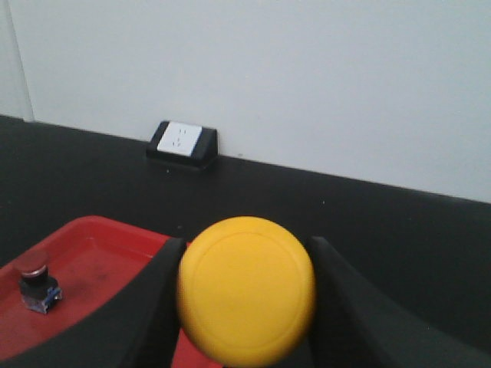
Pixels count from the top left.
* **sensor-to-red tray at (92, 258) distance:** 58.0 centimetres
